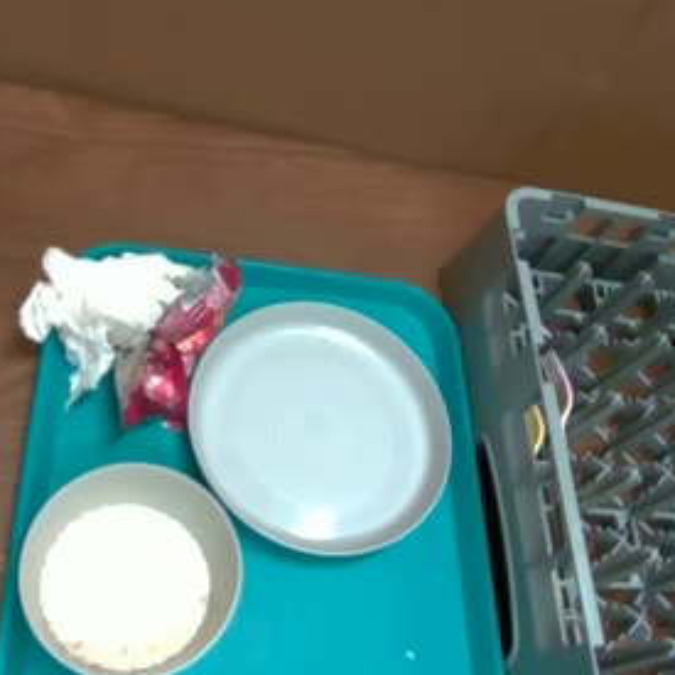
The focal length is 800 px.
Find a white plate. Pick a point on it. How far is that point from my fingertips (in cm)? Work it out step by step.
Where the fingertips would meet: pixel (298, 620), depth: about 9.5 cm
White plate: pixel (317, 408), depth: about 56.7 cm
Ahead = object depth - fingertip depth = 56.7 - 9.5 = 47.2 cm
Right of the fingertips: about 0.9 cm
Down from the fingertips: about 1.6 cm
Distance = sqrt(ahead^2 + right^2 + down^2) = sqrt(47.2^2 + 0.9^2 + 1.6^2) = 47.2 cm
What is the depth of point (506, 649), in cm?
50.6
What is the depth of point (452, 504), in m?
0.56
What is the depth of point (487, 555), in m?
0.53
